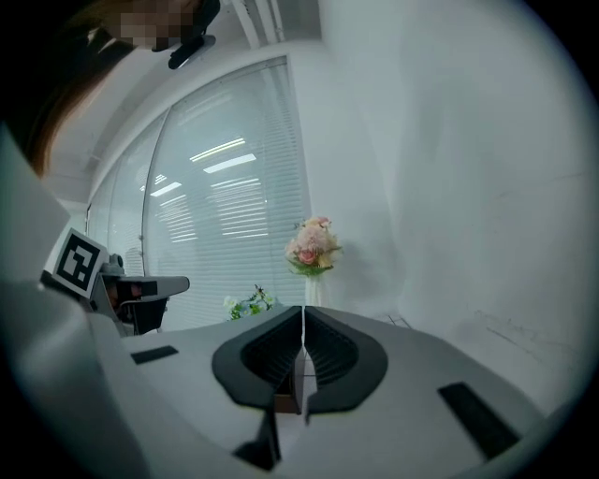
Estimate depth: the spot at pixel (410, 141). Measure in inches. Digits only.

10

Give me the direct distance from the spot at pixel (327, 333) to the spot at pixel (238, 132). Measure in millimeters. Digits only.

847

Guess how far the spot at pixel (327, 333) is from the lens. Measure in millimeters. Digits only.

73

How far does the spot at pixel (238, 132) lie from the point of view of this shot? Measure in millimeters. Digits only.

583

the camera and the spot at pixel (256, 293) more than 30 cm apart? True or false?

True.

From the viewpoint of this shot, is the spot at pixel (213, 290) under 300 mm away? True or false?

False.

